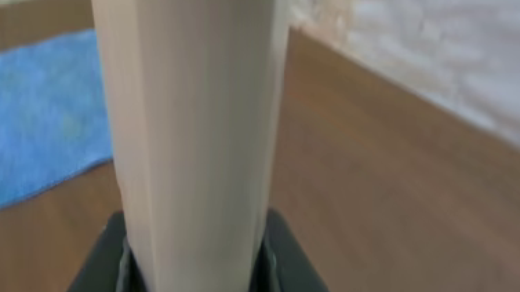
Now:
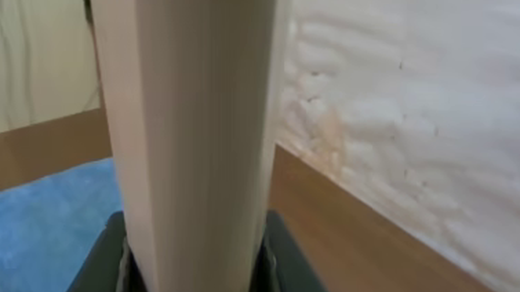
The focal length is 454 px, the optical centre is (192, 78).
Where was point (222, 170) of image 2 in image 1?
moved
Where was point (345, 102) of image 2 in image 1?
out of view
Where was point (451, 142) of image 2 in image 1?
out of view
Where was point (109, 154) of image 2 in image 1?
[90, 28]
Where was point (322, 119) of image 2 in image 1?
out of view
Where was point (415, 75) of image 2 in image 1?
out of view
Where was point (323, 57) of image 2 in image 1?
out of view
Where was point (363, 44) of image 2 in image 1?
out of view
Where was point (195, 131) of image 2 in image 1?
moved
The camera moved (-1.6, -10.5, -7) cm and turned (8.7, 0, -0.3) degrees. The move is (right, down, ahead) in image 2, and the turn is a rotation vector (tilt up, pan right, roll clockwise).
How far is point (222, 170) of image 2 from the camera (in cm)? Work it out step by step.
In image 1: it moved, so can't triangulate
Depth by eye ≈ 5.8 cm
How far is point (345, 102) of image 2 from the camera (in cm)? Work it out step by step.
In image 1: out of view, so can't triangulate
Depth by eye ≈ 67.2 cm
